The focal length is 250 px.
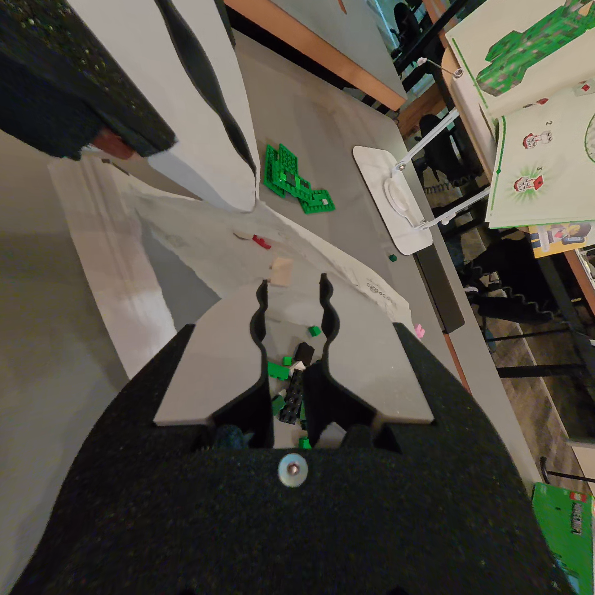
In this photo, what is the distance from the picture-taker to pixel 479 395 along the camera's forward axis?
47.0 centimetres

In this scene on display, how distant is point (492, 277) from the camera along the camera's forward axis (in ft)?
8.382

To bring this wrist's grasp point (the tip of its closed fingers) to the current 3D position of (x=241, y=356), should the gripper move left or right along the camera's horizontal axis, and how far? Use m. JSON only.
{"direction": "left", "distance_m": 0.017}

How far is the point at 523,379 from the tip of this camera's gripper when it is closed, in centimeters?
361.8

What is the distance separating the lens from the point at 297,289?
0.146m

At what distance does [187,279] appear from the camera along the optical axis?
21.7 centimetres

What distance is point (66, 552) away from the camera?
0.140 feet

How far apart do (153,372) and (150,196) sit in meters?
0.190

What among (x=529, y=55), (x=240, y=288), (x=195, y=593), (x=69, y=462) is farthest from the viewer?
(x=529, y=55)

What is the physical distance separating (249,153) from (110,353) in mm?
162

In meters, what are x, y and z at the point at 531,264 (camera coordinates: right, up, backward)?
(1.308, 0.183, -1.398)

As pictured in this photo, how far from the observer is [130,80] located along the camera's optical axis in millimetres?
59

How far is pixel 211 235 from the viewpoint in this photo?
0.202 m

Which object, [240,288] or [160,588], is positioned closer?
[160,588]

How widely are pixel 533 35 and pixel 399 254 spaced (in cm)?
32.0

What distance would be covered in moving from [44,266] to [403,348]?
22.2cm

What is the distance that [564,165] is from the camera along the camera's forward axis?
29.6 cm

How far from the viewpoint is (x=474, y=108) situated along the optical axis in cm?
36.1

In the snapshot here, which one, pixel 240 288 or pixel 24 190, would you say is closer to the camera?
pixel 240 288

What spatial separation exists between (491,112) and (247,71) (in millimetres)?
347

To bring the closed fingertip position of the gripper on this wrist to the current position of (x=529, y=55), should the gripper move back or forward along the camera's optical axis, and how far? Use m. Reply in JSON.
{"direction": "forward", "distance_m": 0.188}

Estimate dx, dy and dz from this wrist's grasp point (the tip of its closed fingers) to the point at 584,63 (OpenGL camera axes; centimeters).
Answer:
(35.1, 27.6, -16.0)

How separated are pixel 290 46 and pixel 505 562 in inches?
23.85

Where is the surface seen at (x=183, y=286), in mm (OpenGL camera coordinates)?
(-97, 9, -214)

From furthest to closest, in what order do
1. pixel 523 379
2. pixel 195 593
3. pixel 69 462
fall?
pixel 523 379 > pixel 69 462 > pixel 195 593

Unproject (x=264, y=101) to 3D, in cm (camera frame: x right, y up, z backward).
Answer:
(-4.6, 27.5, -35.0)
